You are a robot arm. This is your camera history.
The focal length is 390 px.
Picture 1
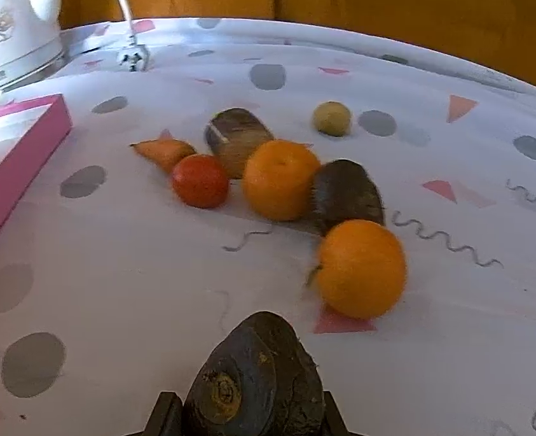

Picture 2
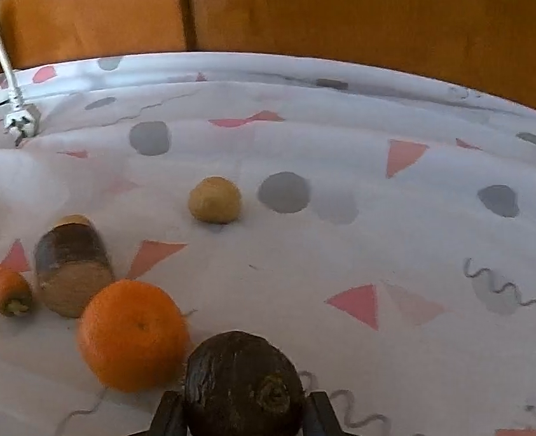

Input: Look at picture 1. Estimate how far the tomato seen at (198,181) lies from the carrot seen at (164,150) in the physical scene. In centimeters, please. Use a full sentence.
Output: The distance separating the carrot seen at (164,150) and the tomato seen at (198,181) is roughly 4.2 centimetres.
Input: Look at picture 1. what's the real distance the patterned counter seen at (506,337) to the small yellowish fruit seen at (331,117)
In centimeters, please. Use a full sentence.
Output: In the real scene, the patterned counter seen at (506,337) and the small yellowish fruit seen at (331,117) are separated by 17.9 centimetres, point to point.
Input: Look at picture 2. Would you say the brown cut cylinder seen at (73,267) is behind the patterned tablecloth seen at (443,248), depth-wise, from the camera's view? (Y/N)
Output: N
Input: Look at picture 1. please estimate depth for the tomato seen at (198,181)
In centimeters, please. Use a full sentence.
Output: The tomato seen at (198,181) lies at roughly 19.6 centimetres from the camera.
